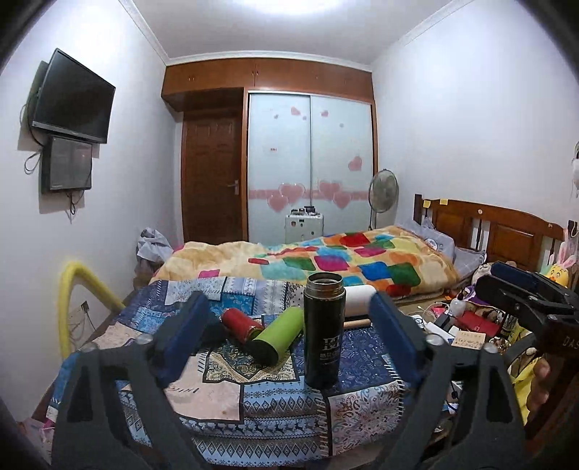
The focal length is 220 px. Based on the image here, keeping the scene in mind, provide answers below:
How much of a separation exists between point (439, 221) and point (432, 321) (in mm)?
1016

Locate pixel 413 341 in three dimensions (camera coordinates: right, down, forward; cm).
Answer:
(5.1, 4.5, 7.5)

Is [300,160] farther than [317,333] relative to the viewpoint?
Yes

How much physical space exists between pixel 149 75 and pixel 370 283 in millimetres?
2614

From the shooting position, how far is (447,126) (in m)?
1.238

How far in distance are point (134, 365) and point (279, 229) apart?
237.4 cm

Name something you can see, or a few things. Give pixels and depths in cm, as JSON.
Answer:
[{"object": "green cup", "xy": [280, 334], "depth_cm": 40.9}, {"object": "tall black cup", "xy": [323, 330], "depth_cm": 29.5}, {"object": "red cup", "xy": [240, 323], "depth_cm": 45.0}, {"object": "bed", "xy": [344, 260], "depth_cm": 109.8}, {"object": "table", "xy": [217, 382], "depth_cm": 32.0}]

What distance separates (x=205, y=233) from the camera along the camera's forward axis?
2.918 meters

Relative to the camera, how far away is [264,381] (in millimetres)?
328

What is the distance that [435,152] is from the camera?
4.742 feet

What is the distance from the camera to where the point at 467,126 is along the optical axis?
40.61 inches

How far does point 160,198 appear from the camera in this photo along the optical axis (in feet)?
7.404

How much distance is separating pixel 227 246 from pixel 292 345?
0.841m

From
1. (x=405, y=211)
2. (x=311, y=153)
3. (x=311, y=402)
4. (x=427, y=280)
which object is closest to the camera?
(x=311, y=402)

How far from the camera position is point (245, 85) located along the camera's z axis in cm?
202.1

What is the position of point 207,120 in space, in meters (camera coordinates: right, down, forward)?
(-1.135, -1.534, 2.619)

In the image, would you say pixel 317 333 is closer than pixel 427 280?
Yes

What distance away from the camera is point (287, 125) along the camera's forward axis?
7.307 ft
